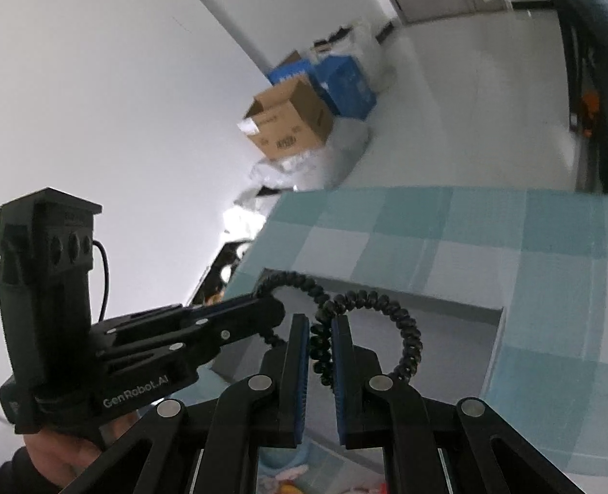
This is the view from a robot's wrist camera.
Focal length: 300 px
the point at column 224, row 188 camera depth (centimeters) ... 111.3
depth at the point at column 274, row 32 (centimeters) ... 114.3
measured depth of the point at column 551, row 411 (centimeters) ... 11.1
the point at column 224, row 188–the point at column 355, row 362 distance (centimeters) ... 110.7
